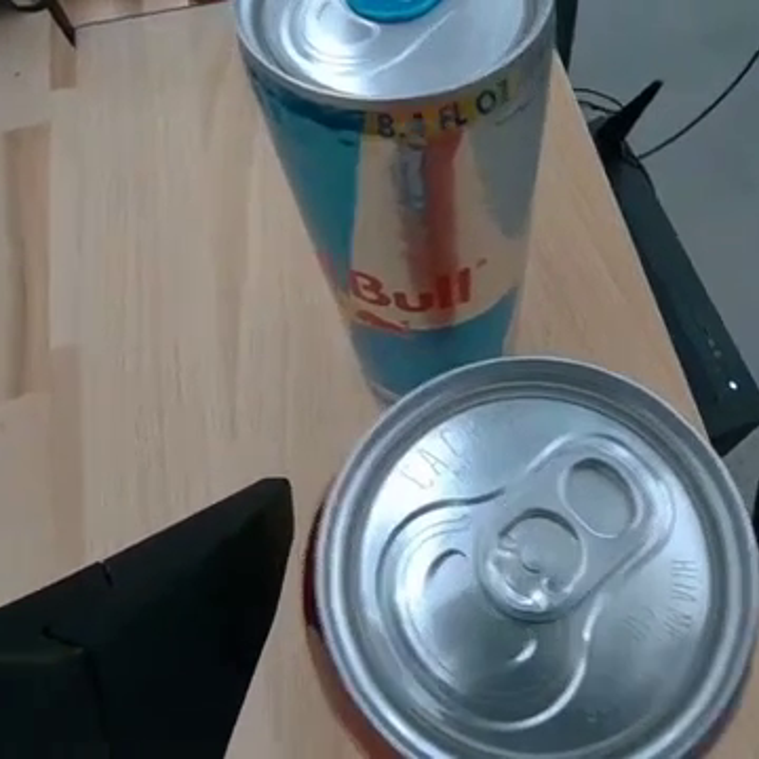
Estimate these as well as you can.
Q: What translation of the gripper, in its own frame, lands the fingertips on the blue-topped can at (399, 83)? Answer in cm. Roughly is fine. Number only. Positive means left and down and forward.
A: 2, -6, 1
Q: Is the gap between the fingertips and the silver lid at (540, 587) smaller than 1 centimeter? (yes/no)
A: No
